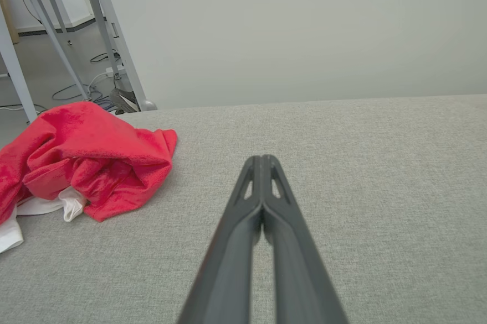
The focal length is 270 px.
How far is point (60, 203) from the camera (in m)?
0.304
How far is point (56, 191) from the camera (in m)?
0.289
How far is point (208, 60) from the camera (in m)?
0.680
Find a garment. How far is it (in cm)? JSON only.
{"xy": [81, 152], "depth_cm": 26.3}
